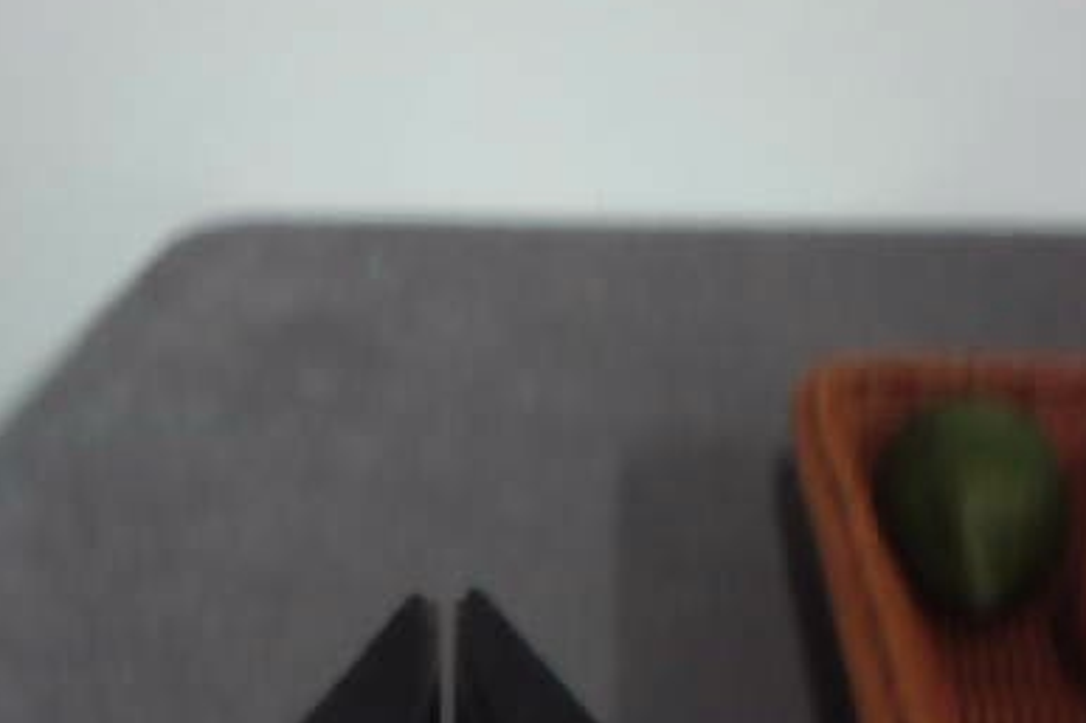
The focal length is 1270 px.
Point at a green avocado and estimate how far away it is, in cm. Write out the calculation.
Position in the image: (969, 476)
Edges: (921, 411), (1028, 589)
Apparent span = sqrt((1028 - 921)**2 + (589 - 411)**2) = 208 px
Physical span ~ 6.5 cm
Depth = focal length * physical span / apparent span = 1270 * 6.5 / 208 = 39.7 cm
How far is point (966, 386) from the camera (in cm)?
44.7
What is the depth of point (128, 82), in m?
0.735
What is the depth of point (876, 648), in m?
0.329
